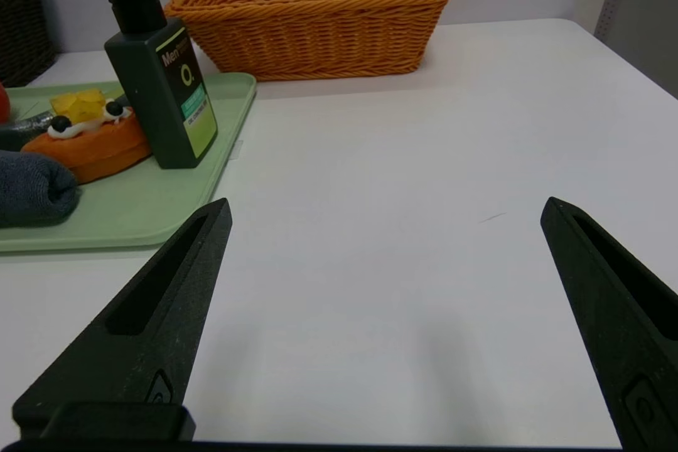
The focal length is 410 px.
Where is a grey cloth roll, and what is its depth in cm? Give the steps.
Location: (10, 189)
Edge pixels: (7, 151), (12, 226)
Apparent size = sqrt((12 - 7)^2 + (226 - 151)^2) = 75 px
Physical size ≈ 5.2 cm
Depth = focal length * physical size / apparent size = 410 * 5.2 / 75 = 28.4 cm
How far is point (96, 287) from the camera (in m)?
0.247
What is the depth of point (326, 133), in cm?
36.3
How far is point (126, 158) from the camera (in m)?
0.332
